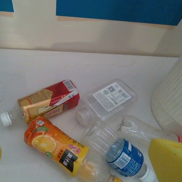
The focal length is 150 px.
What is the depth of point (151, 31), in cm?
52.1
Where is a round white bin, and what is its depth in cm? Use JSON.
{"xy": [178, 98], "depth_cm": 33.5}
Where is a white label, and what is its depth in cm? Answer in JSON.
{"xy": [110, 98], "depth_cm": 37.3}
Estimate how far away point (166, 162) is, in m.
0.078
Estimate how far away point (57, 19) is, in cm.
46.7
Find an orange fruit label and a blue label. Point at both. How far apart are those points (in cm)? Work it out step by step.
Orange fruit label: at (55, 146), depth: about 27.7 cm
Blue label: at (123, 153), depth: about 27.6 cm
Gap across the image: about 12.9 cm
Depth gap = 27.7 - 27.6 = 0.1 cm
Straight-line distance = sqrt(gap across the image^2 + depth gap^2) = sqrt(12.9^2 + 0.1^2) = 12.9 cm
